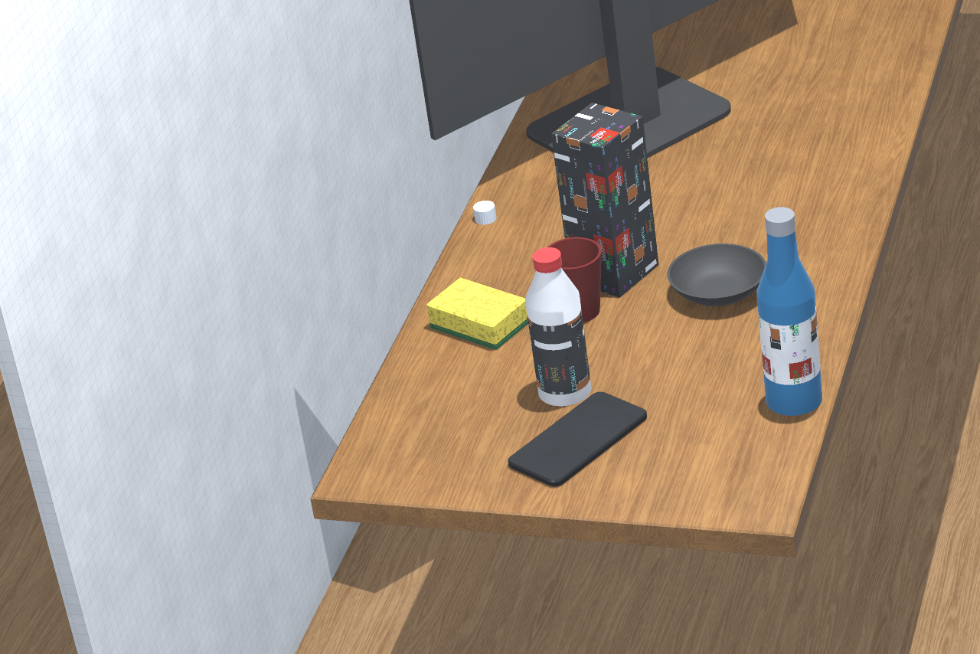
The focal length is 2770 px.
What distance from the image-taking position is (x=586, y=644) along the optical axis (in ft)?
12.014

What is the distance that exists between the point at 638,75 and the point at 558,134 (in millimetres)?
366

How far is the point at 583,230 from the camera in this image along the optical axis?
312.3cm

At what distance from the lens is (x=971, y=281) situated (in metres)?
4.256

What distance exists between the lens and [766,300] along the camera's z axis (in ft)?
9.338

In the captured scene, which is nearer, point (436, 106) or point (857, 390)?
point (436, 106)

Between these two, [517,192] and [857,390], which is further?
[857,390]

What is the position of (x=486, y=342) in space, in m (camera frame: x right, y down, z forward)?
(-0.004, 0.018, 3.090)

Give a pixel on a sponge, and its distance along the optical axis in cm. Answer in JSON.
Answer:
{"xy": [478, 313], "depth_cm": 309.1}

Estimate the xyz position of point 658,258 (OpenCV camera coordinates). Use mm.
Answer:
(193, -79, 3183)

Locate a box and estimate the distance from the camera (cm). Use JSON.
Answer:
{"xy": [608, 191], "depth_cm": 306.5}

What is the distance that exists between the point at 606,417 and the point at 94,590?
0.627 m

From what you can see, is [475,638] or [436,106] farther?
[475,638]

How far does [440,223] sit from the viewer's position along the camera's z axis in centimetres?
421.2

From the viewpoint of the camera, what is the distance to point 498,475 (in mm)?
2893

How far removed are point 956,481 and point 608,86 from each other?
2.587ft

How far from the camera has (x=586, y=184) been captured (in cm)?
307.9

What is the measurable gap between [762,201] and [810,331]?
1.435 ft

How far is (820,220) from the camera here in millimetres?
3226
